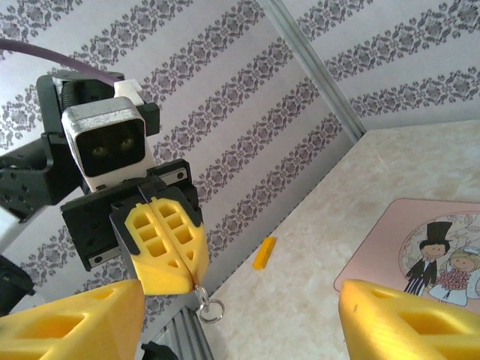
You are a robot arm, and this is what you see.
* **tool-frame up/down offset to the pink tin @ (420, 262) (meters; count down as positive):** 0.16
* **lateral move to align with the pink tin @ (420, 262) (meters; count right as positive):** 0.21
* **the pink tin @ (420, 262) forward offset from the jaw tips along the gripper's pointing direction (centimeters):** 20
